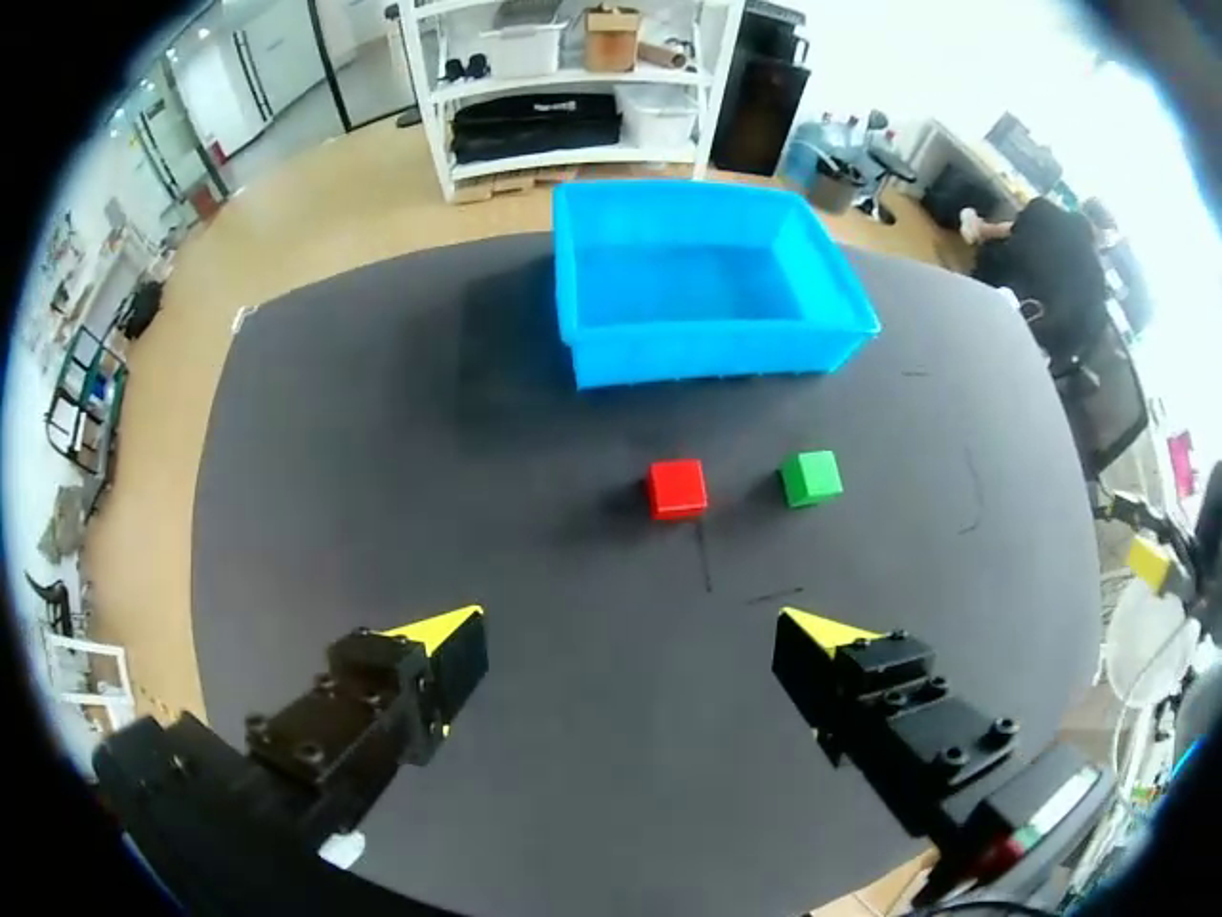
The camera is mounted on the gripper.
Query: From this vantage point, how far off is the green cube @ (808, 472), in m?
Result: Its depth is about 0.245 meters.
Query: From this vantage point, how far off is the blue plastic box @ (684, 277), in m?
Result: Its depth is about 0.322 meters.
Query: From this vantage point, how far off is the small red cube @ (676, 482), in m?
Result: Its depth is about 0.240 meters.
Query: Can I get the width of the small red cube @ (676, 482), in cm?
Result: Around 3.2 centimeters, I'd say.
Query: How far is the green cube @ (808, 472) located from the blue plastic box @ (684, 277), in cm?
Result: Approximately 19.8 centimeters.
